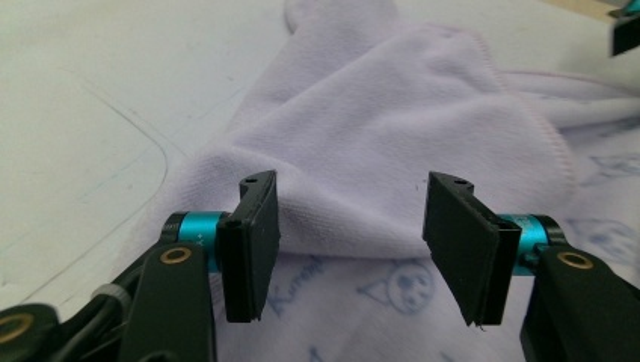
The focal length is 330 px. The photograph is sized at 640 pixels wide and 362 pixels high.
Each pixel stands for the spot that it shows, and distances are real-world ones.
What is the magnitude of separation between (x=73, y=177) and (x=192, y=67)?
0.308 feet

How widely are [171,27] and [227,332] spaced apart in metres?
0.209

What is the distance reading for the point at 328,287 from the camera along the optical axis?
12.7 cm

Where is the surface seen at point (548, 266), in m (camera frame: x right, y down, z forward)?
(0.045, 0.017, 0.064)

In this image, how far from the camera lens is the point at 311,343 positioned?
0.115 metres

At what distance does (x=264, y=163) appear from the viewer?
0.405 ft

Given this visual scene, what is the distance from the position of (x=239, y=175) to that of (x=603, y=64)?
0.913ft

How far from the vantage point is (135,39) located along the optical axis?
216 millimetres

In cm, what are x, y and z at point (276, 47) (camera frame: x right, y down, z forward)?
(-2.9, -9.0, 22.1)

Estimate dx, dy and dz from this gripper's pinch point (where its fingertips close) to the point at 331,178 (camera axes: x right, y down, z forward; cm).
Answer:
(-0.5, -0.8, 2.1)

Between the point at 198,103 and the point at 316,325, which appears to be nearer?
the point at 316,325

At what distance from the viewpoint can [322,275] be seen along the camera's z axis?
129 millimetres

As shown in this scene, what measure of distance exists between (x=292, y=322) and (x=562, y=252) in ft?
0.284

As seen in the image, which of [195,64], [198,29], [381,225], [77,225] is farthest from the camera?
[198,29]

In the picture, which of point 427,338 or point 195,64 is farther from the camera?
point 195,64

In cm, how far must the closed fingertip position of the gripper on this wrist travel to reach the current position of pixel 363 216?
0.7

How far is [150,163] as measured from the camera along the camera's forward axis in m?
0.156

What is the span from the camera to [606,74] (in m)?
0.231

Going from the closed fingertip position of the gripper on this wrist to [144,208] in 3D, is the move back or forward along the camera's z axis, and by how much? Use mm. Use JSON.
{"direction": "forward", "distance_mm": 28}

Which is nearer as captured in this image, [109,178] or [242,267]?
[242,267]

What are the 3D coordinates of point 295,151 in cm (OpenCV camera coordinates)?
(-1.1, -1.2, 13.9)

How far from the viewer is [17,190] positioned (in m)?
0.143

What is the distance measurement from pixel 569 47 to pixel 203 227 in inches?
11.90

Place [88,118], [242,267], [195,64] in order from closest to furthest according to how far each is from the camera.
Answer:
[242,267], [88,118], [195,64]

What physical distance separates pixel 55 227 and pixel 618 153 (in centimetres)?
28.3

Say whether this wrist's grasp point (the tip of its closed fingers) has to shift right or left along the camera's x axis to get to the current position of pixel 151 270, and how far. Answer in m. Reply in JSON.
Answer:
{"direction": "left", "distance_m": 0.042}

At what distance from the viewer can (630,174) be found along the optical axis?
172 millimetres
